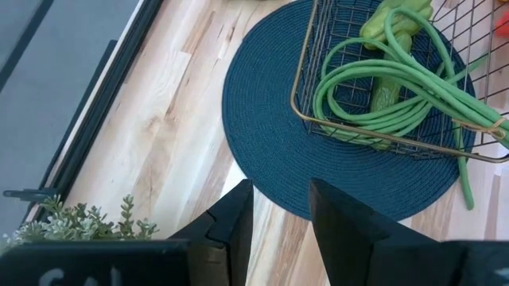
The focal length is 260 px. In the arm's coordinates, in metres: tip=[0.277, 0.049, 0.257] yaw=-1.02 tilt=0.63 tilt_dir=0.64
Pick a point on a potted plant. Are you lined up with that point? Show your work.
Potted plant: at (79, 222)
Spot straight below the gripper: (277, 211)
Offset right in the image ≈ -0.170 m
Offset up in the image ≈ -0.014 m
Image right, in the arm's axes = (cos(yaw), sin(yaw)) = (cos(-1.02), sin(-1.02)) = (0.523, -0.852)
Image up, in the arm's axes = (-sin(yaw), cos(yaw)) = (0.852, 0.523)
Move = offset right · image right + offset up · image up = -0.170 · (0.523, -0.852) + (-0.014) · (0.852, 0.523) = (-0.101, 0.138) m
Target = tip + move = (0.277, 0.049) + (-0.101, 0.138) = (0.176, 0.187) m
Length of the move = √((-0.101)² + 0.138²) = 0.171 m
Lined up (within 0.02 m)? 0.171 ≥ 0.02, so no
